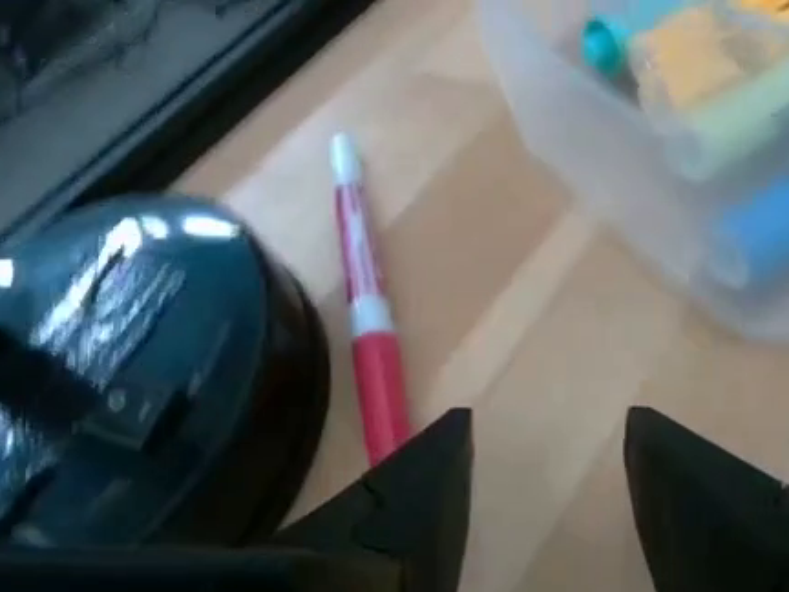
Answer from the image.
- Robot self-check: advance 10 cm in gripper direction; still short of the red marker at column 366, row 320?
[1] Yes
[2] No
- [2]
